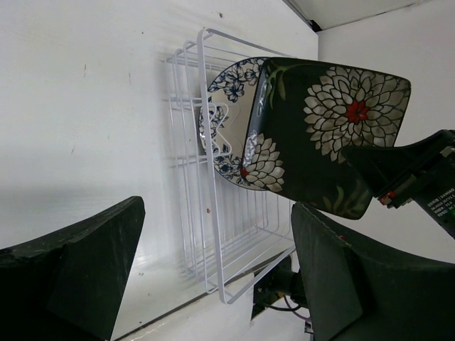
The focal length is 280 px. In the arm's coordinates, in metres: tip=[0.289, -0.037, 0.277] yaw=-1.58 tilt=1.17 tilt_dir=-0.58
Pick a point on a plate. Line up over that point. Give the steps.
Plate: at (231, 91)
Going straight down, the gripper lands at: (38, 186)
Error right in the picture ~ 0.263 m
Error up in the picture ~ 0.155 m
Picture right, in the arm's axes = (cos(yaw), sin(yaw)) = (cos(-1.58), sin(-1.58)) = (-0.009, -1.000)
Picture up, in the arm's axes = (-sin(yaw), cos(yaw)) = (1.000, -0.009)
Move = error right * picture right + error up * picture up = 0.263 * (-0.009, -1.000) + 0.155 * (1.000, -0.009) = (0.153, -0.264) m
Goal = tip + move = (0.289, -0.037) + (0.153, -0.264) = (0.442, -0.301) m
Length of the move = sqrt(0.153**2 + (-0.264)**2) = 0.305 m
Lined up before moving (within 0.02 m)? 0.305 >= 0.02, so no
